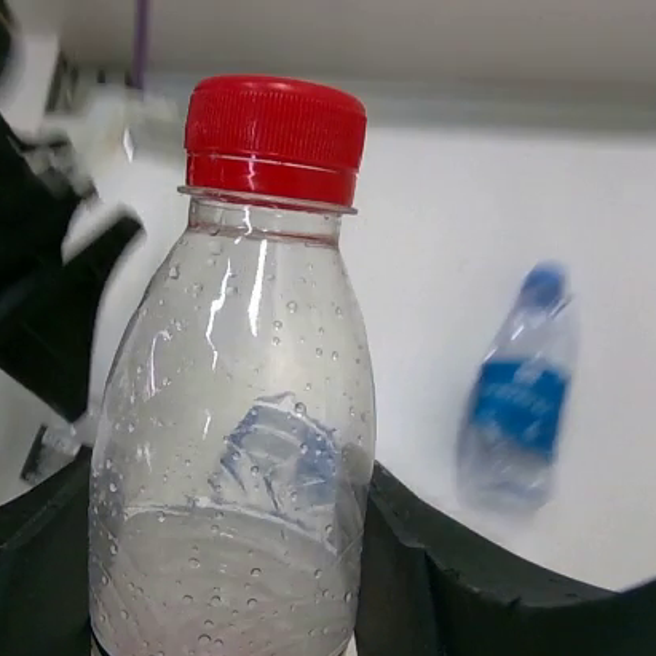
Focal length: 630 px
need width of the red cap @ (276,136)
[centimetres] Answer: Width-wise, the red cap @ (276,136) comes in at 1.9 cm.
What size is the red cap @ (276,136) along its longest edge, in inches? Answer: The object referred to as the red cap @ (276,136) is roughly 1.2 in long.
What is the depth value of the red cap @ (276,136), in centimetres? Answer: The red cap @ (276,136) has a depth from the camera of 10.0 cm.
